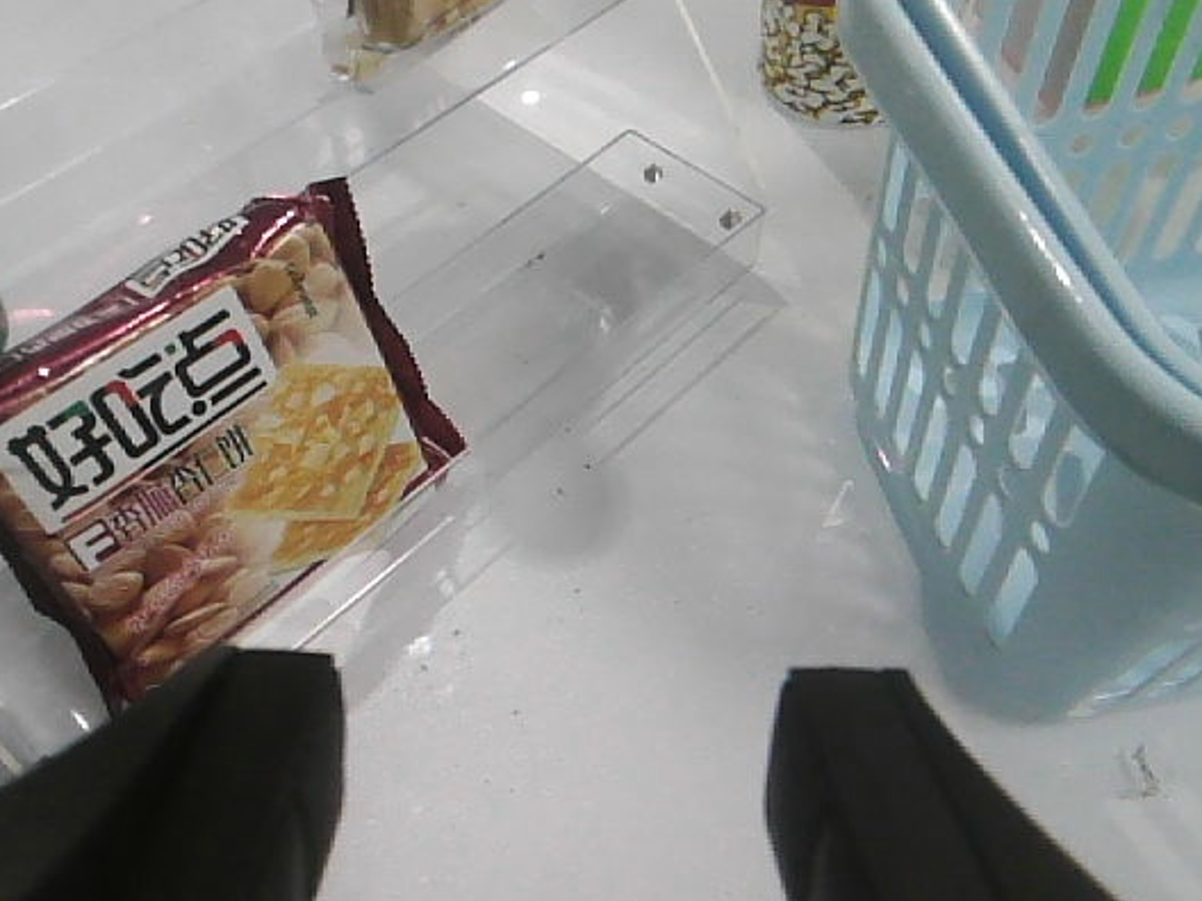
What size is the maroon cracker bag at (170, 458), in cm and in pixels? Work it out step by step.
Actual span ~ 13.4 cm
Opposite edges: (12, 564), (386, 315)
Span in pixels = sqrt((386 - 12)**2 + (564 - 315)**2) = 449 px
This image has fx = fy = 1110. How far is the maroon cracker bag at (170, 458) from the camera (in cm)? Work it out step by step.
Depth = focal length * actual span / span in pixels = 1110 * 13.4 / 449 = 33.1 cm
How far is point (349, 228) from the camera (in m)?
0.35
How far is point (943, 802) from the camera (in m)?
0.09
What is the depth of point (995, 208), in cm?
25.0
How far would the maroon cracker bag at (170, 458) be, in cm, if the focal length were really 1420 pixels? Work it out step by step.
Depth = focal length * actual span / span in pixels = 1420 * 13.4 / 449 = 42.4 cm
